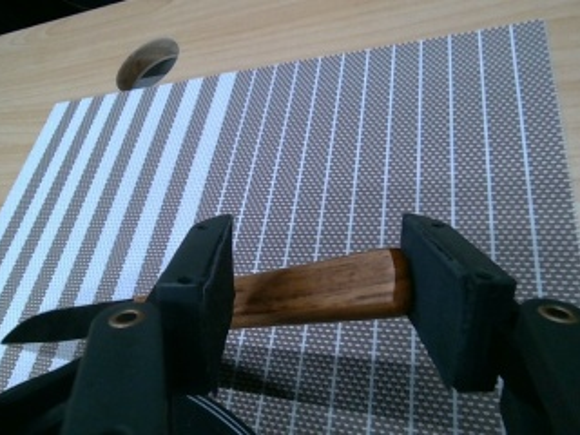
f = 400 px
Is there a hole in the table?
Yes, near the top left.
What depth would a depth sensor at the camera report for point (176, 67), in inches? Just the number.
9.9
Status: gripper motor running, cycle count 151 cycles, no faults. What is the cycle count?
151 cycles
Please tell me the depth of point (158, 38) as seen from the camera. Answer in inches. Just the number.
10.9
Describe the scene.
A knife with a brown wooden handle and a dark blade is between the black fingers of a gripper. Beneath it is a grey-brown and white striped placemat on a light wooden table. A round hole in the tabletop is visible near the upper left, and part of a dark round object shows at the bottom edge.
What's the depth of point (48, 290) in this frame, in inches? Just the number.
7.9
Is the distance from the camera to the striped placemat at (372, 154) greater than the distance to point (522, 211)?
yes
